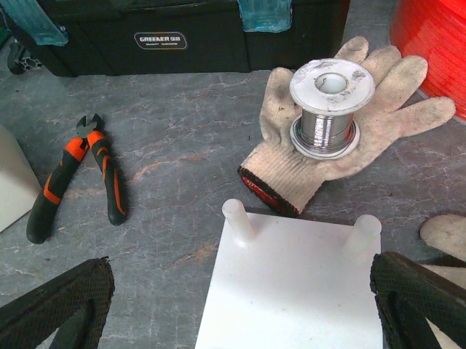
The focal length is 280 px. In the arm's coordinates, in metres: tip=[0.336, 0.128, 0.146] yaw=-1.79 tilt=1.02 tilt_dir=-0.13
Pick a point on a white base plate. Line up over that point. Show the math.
White base plate: at (285, 291)
Going straight down, the gripper lands at: (262, 308)
Error right in the picture ≈ 0.018 m
Error up in the picture ≈ 0.011 m
Picture right, in the arm's axes = (cos(yaw), sin(yaw)) = (cos(-1.79), sin(-1.79)) = (-0.217, -0.976)
Picture up, in the arm's axes = (-sin(yaw), cos(yaw)) = (0.976, -0.217)
Move = error right * picture right + error up * picture up = 0.018 * (-0.217, -0.976) + 0.011 * (0.976, -0.217) = (0.007, -0.020) m
New position = tip + move = (0.336, 0.128) + (0.007, -0.020) = (0.343, 0.108) m
Length of the move = sqrt(0.007^2 + (-0.020)^2) = 0.021 m
Lined up before the move (within 0.02 m)? 0.021 >= 0.02, so no
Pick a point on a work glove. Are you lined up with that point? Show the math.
Work glove: at (284, 177)
Going straight down, the gripper lands at: (262, 308)
Error right in the picture ≈ 0.025 m
Error up in the picture ≈ 0.103 m
Picture right, in the arm's axes = (cos(yaw), sin(yaw)) = (cos(-1.79), sin(-1.79)) = (-0.217, -0.976)
Picture up, in the arm's axes = (-sin(yaw), cos(yaw)) = (0.976, -0.217)
Move = error right * picture right + error up * picture up = 0.025 * (-0.217, -0.976) + 0.103 * (0.976, -0.217) = (0.095, -0.047) m
New position = tip + move = (0.336, 0.128) + (0.095, -0.047) = (0.431, 0.081) m
Length of the move = sqrt(0.095^2 + (-0.047)^2) = 0.106 m
Lined up (within 0.02 m)? 0.106 >= 0.02, so no
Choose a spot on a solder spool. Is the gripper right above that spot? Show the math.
Solder spool: at (330, 87)
Going straight down, the gripper lands at: (262, 308)
Error right in the picture ≈ 0.066 m
Error up in the picture ≈ 0.151 m
Picture right, in the arm's axes = (cos(yaw), sin(yaw)) = (cos(-1.79), sin(-1.79)) = (-0.217, -0.976)
Picture up, in the arm's axes = (-sin(yaw), cos(yaw)) = (0.976, -0.217)
Move = error right * picture right + error up * picture up = 0.066 * (-0.217, -0.976) + 0.151 * (0.976, -0.217) = (0.133, -0.097) m
New position = tip + move = (0.336, 0.128) + (0.133, -0.097) = (0.469, 0.031) m
Length of the move = sqrt(0.133^2 + (-0.097)^2) = 0.165 m
Lined up (within 0.02 m)? 0.165 >= 0.02, so no
